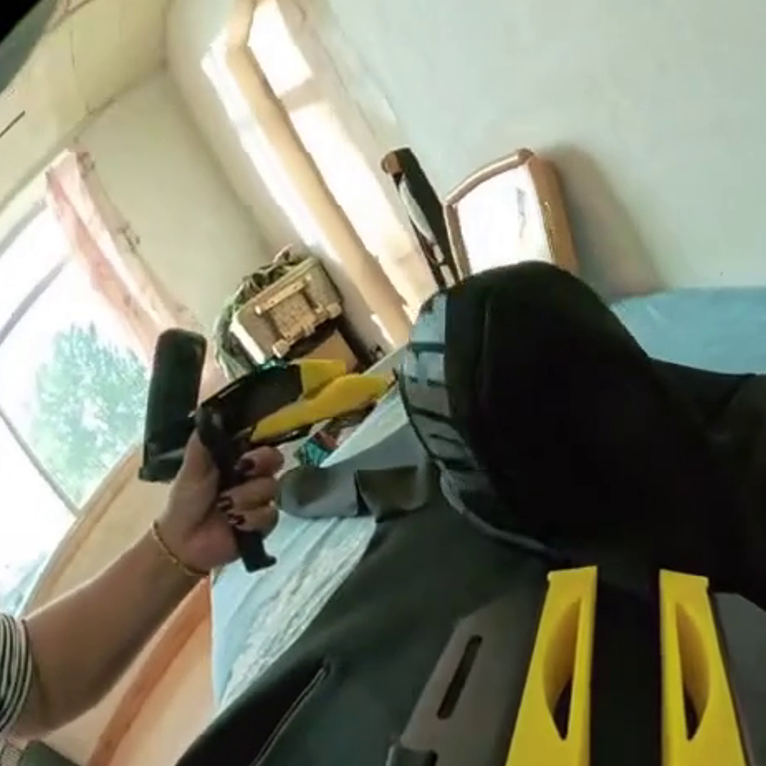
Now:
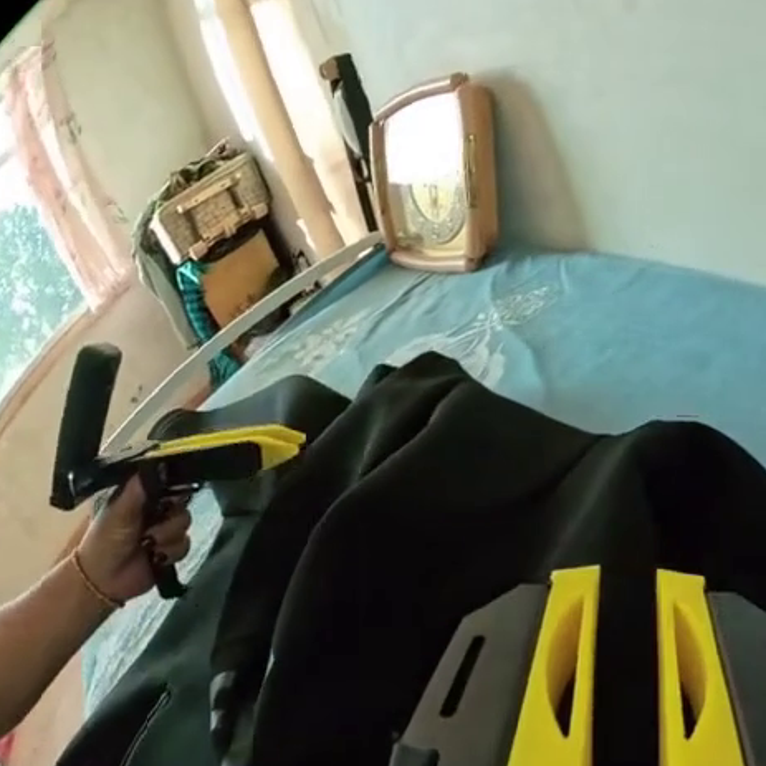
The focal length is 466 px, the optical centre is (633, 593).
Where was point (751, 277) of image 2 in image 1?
out of view
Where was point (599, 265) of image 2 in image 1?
[678, 297]
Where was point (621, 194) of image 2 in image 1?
[684, 233]
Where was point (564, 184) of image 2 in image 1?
[632, 234]
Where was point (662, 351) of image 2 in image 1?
[756, 341]
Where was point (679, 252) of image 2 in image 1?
[744, 273]
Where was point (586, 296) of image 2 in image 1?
[675, 319]
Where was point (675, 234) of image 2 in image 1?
[738, 258]
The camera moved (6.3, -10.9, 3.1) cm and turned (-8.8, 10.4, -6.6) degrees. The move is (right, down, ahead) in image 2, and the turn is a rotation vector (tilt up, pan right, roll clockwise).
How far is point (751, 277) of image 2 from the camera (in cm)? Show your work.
Same point in image 1: out of view, so can't triangulate
Depth by eye ≈ 48.0 cm
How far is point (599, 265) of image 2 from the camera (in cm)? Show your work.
Same point in image 1: (678, 297)
Lens distortion: too large to triangulate
Depth by eye ≈ 54.8 cm
